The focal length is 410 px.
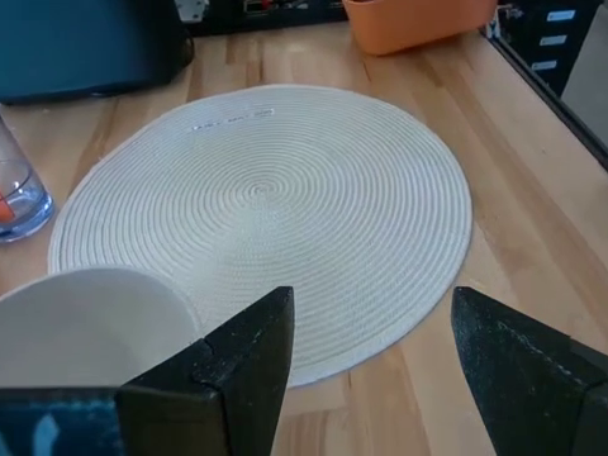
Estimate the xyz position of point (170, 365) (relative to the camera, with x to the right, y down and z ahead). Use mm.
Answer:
(-21, 22, 66)

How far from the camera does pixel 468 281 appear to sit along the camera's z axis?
0.295 metres

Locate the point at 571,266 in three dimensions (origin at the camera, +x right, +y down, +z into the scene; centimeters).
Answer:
(20.3, 2.9, 29.3)

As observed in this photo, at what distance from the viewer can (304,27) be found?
61.6cm

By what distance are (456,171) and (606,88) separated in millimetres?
2185

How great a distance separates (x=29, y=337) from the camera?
0.249 meters

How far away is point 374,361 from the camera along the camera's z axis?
263 millimetres

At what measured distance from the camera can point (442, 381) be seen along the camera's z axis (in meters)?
0.249

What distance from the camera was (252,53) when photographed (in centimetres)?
57.3

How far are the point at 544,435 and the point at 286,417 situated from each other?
0.206 meters

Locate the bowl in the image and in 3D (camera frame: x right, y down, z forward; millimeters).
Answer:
[48,322], at (-154, 57, 259)

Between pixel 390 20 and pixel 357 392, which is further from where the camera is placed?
pixel 390 20

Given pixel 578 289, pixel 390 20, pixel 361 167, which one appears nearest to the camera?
pixel 578 289

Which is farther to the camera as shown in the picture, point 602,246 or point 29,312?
point 602,246

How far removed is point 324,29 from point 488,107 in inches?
11.35

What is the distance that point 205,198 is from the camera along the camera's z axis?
38.3 cm

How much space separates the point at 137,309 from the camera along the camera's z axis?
27.5 cm

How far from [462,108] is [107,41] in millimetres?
403
